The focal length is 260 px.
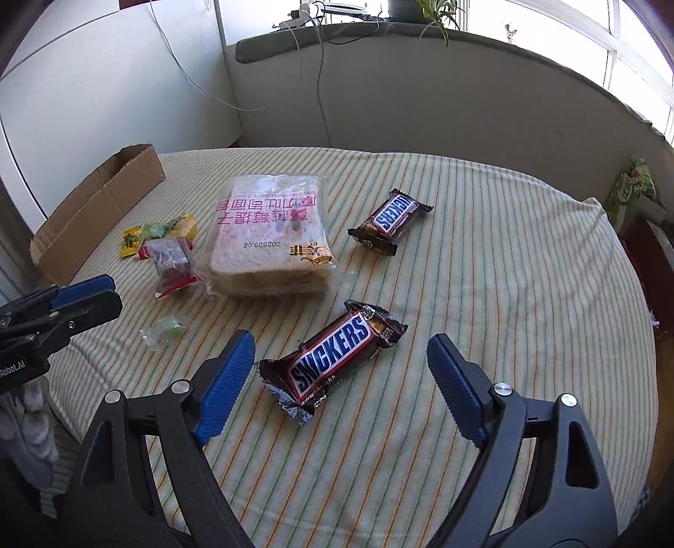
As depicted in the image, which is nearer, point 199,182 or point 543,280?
point 543,280

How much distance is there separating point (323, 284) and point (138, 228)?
25.4 cm

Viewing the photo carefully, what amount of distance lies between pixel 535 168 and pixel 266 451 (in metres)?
0.755

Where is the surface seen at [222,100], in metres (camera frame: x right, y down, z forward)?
(-0.333, -0.475, 0.580)

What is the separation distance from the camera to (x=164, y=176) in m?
0.326

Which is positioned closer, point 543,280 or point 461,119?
point 543,280

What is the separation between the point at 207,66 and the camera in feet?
1.547

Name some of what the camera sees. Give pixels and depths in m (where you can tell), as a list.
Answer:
- dark red bagged snack (171, 261): 0.161 m
- bagged bread loaf (272, 236): 0.155 m
- open cardboard box (97, 207)

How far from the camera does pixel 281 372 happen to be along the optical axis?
12.8 cm

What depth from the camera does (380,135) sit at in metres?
0.583

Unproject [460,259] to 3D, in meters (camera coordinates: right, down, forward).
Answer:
(0.093, -0.006, 0.183)

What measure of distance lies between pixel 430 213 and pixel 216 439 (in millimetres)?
236

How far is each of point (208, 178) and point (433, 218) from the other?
27.8 centimetres

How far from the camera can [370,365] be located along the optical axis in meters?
0.139

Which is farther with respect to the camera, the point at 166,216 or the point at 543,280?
the point at 166,216

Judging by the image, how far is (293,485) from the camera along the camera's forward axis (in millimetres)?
96

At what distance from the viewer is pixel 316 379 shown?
122 mm

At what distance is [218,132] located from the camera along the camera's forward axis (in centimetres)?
61.6
